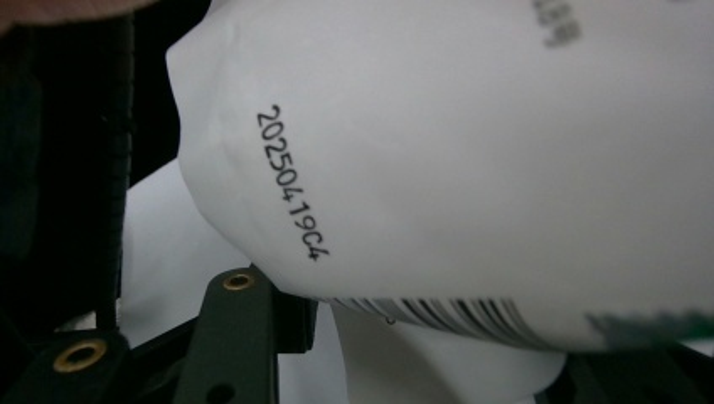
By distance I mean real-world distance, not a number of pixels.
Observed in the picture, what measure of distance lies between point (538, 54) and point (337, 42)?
0.03 m

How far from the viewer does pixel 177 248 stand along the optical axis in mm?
248

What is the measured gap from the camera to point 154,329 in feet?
0.67

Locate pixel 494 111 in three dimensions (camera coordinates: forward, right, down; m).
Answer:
(0.045, 0.017, -0.011)

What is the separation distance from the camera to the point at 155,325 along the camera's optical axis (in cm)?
20.7

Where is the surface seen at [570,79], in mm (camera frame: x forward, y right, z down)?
(41, 24, -14)

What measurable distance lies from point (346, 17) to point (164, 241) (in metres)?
0.26

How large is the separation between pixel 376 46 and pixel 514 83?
19mm

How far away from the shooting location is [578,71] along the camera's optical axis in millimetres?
41

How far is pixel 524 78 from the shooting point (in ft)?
0.14

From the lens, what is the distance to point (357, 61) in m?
0.05

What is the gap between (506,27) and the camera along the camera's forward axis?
4.4 cm

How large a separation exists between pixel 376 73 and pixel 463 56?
0.01 m

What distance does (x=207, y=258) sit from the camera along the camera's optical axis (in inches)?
8.93

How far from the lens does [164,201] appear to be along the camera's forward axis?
0.30 meters

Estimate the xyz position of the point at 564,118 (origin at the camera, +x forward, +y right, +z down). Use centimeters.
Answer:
(4.2, 2.4, -1.0)
